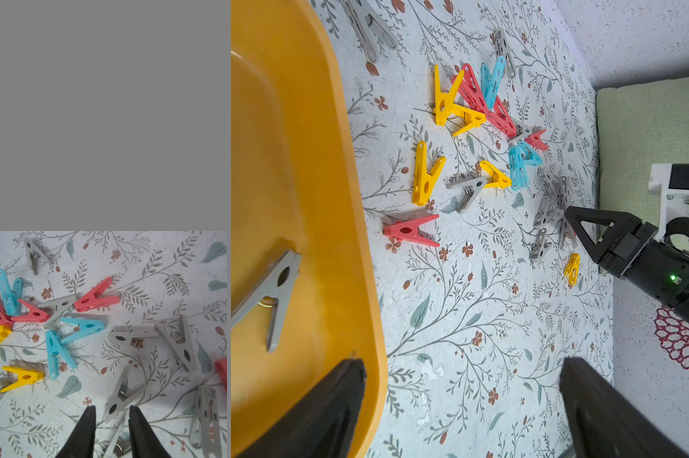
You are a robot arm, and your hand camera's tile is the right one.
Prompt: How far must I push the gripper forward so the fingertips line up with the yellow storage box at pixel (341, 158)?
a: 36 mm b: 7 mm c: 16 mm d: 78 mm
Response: d

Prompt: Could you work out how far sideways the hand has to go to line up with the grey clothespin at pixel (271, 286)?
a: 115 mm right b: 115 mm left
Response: b

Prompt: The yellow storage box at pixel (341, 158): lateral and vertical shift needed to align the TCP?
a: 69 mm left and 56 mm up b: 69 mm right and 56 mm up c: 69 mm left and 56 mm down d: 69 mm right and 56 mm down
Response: a

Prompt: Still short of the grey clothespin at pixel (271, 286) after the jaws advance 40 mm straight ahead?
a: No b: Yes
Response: b

